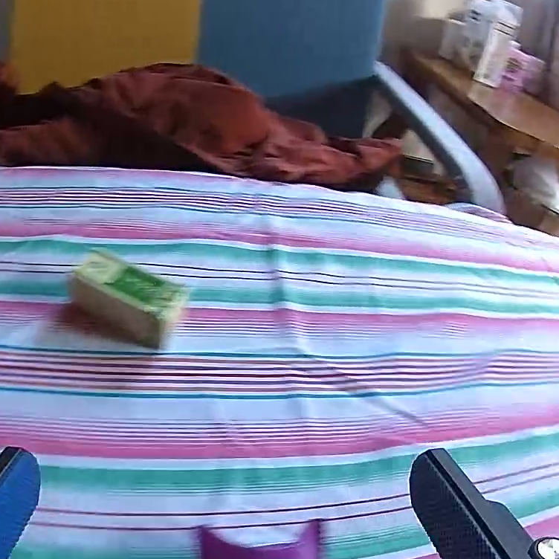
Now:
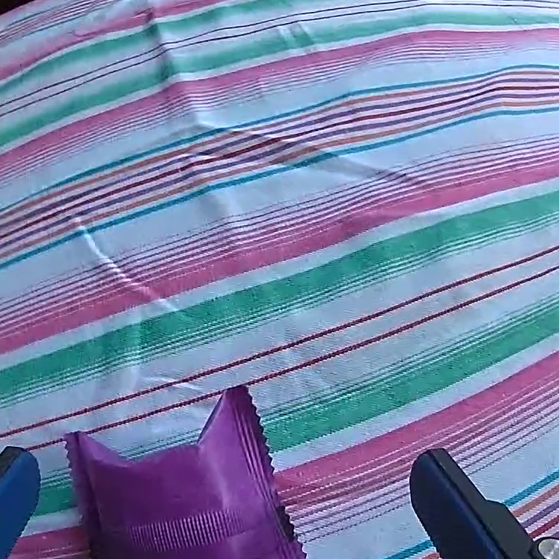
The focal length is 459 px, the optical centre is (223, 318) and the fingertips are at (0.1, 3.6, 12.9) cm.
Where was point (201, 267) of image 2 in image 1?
[286, 445]
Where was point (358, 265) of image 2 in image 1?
[381, 467]
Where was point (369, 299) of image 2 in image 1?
[383, 488]
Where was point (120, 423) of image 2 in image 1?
[219, 527]
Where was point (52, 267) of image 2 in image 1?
[179, 412]
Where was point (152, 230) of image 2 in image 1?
[256, 411]
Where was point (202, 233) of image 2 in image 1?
[289, 423]
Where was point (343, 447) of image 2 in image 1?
out of view
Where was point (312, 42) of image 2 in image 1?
[379, 305]
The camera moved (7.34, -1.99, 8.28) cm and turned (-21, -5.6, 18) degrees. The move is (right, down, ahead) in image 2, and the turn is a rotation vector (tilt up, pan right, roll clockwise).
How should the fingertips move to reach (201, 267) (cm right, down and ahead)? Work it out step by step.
Same point in image 1: (286, 445)
Lens distortion: small
Corrected for the turn = (286, 445) rotated by (21, 5.6, -18) degrees = (340, 244)
Shift in x = 340 - 201 = 139 px
Pixels from centre = 340 - 223 = 117 px
Depth = (focal length · move right - pixels from centre · move ahead) / shift = (459 · 7.34 - 117 · 8.28) / 139 = (3369.06 - 968.76) / 139 = 2400.3 / 139 = 17.3 cm
Right of the camera = (x - centre x) · depth / focal length = (201 - 223) · 17.3 / 459 = -0.8 cm
Down from the camera = (y - centre y) · depth / focal length = (267 - 318) · 17.3 / 459 = -1.9 cm
From the fingertips = (right, down, depth) - fingertips = (-0.8, -1.9, 17.3) - (0.1, 3.6, 12.9) = (-0.9, -5.5, 4.4) cm
Is that point where the fingertips would close? no
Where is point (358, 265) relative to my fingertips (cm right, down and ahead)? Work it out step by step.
Same point in image 1: (381, 467)
Lens distortion: too large to triangulate
Depth by eye ≈ 15.7 cm
Right of the camera ≈ 4.8 cm
Down from the camera ≈ -1.9 cm
From the fingertips = (right, down, depth) - fingertips = (4.8, -1.9, 15.7) - (0.1, 3.6, 12.9) = (4.7, -5.5, 2.8) cm
Is that point where the fingertips would close? no
